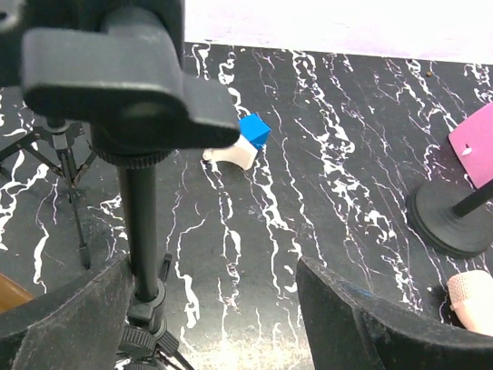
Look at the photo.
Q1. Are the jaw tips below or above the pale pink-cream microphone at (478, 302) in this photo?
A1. The jaw tips appear above the pale pink-cream microphone at (478, 302) in the photo.

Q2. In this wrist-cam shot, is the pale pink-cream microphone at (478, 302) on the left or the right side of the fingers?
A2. Right, no doubt.

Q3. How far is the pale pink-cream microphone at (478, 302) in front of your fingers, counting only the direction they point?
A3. 0.085 m in the pointing direction.

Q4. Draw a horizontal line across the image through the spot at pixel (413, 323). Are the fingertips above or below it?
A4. The fingertips appear above the spot at pixel (413, 323) in the image.

